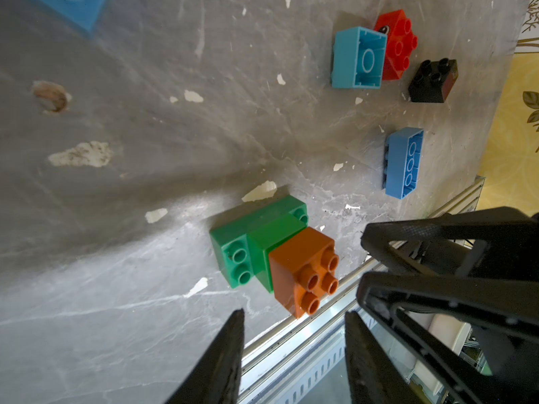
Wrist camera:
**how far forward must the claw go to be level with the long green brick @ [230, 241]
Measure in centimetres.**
4.0 cm from the fingertips.

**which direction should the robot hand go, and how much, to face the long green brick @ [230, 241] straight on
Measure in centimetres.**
The move is 3.4 cm to the left and 0.9 cm up.

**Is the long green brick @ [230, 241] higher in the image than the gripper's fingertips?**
Yes.

